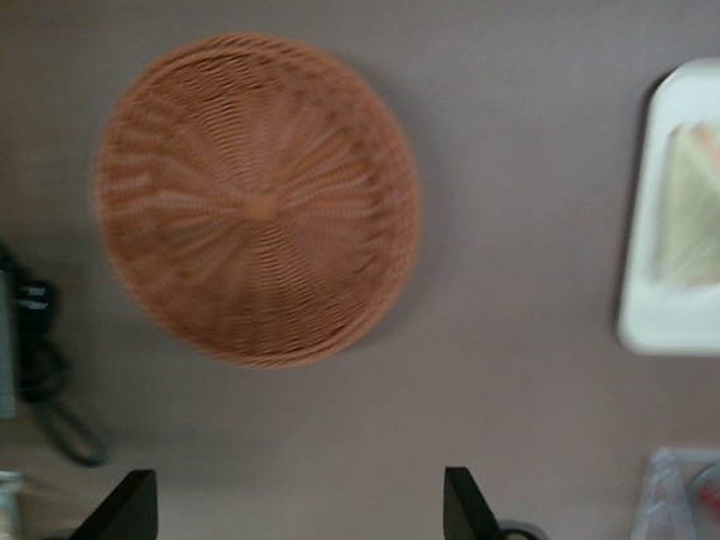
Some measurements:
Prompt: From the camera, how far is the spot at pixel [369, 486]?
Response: 0.558 m

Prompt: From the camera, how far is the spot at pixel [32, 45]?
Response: 0.477 m

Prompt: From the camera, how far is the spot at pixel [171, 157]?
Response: 0.478 m

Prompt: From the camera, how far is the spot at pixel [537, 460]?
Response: 0.533 m

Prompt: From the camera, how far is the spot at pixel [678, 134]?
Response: 0.442 m

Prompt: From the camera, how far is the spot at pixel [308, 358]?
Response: 0.466 m

